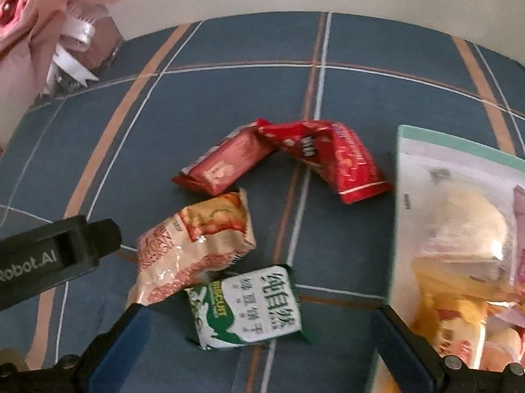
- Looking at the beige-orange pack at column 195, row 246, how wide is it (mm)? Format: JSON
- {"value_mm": 46}
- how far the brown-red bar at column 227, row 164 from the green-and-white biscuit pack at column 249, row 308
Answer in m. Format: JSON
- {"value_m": 0.093}
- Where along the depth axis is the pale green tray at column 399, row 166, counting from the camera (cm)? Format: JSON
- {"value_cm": 15.4}
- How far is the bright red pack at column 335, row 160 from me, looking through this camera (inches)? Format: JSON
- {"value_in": 5.7}
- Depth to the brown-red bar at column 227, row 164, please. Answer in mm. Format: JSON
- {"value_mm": 171}
